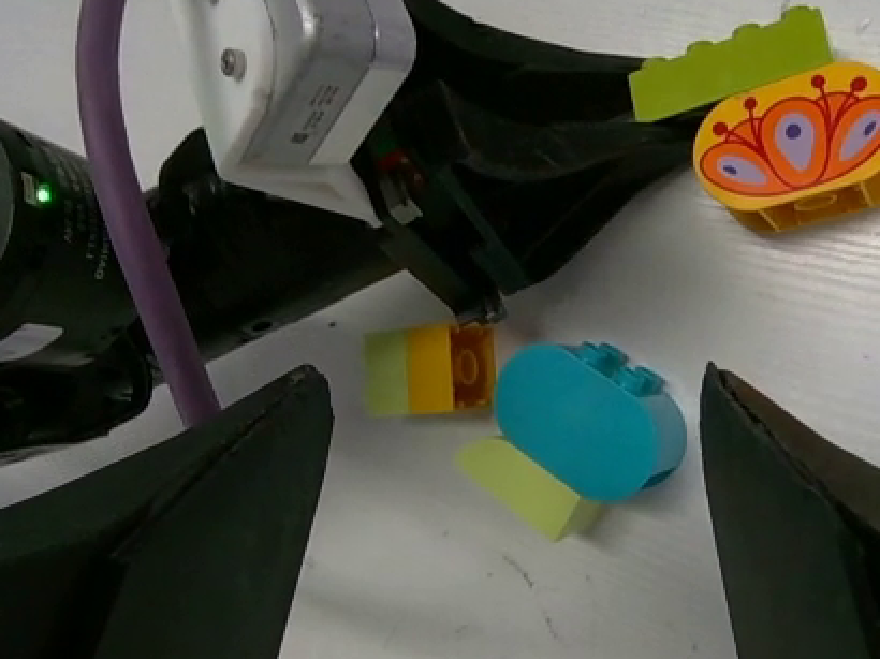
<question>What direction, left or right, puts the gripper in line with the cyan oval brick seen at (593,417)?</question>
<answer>The cyan oval brick seen at (593,417)? right.</answer>
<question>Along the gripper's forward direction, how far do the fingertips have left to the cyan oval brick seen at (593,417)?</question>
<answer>6.2 cm in the pointing direction.</answer>
